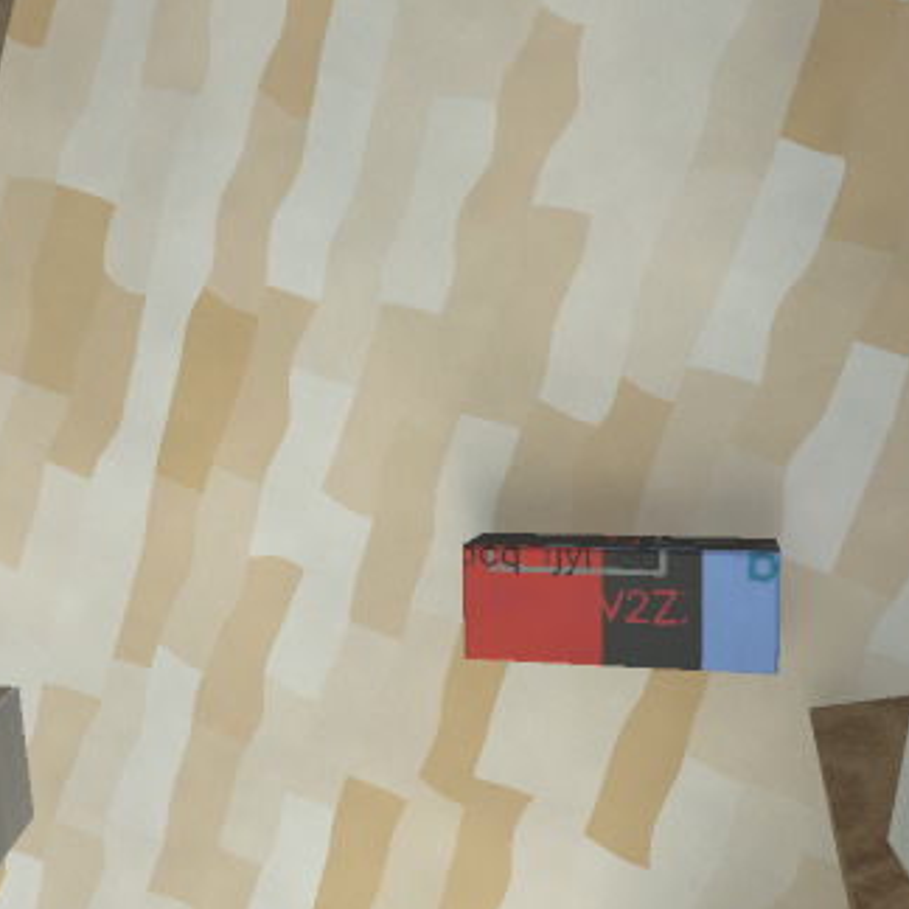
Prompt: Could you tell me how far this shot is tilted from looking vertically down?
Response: ~16 deg.

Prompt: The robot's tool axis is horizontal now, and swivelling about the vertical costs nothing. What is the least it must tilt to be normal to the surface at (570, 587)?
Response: ~90 deg.

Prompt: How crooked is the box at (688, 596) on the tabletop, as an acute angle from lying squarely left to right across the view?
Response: ~1 deg.

